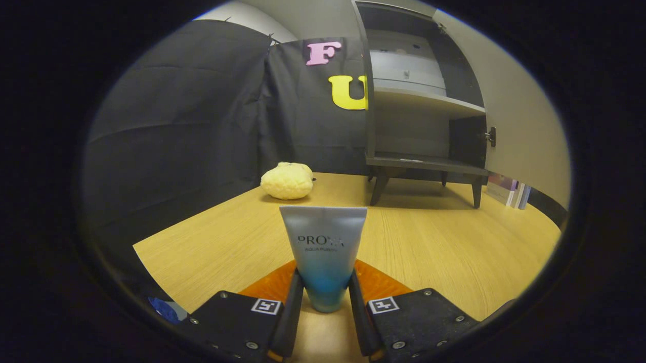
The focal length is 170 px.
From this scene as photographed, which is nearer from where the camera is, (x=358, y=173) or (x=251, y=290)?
(x=251, y=290)

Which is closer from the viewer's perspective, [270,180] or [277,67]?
[270,180]

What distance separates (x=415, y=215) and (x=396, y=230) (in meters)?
0.10

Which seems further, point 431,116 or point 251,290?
point 431,116

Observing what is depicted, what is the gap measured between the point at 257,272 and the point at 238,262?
0.04 metres

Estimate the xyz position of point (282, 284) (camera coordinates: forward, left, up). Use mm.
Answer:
(93, 29, -81)

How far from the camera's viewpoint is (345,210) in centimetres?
9.1

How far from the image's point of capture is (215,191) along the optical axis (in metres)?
0.72

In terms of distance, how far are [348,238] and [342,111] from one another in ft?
3.06

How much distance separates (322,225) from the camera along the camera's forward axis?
92 mm

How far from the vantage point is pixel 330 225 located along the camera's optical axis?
9.2cm

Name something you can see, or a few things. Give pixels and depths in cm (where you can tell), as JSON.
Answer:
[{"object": "pale yellow plush toy", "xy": [287, 180], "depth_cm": 39.7}, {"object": "grey-to-blue squeeze tube", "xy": [324, 253], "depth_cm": 9.4}, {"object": "bare bottom shelf", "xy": [426, 162], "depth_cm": 33.6}, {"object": "wooden table", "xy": [442, 253], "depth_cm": 17.7}, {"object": "dark knob", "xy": [491, 136]}, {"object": "small dark grey cabinet", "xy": [421, 125], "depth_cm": 51.2}]

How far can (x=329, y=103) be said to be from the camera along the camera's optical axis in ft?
2.89

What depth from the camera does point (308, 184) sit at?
41.5 cm

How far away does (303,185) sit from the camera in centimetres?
40.4

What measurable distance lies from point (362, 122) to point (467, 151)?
1.965 ft

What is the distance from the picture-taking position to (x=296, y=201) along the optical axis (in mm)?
414

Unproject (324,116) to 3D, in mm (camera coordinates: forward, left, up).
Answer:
(885, -8, 424)
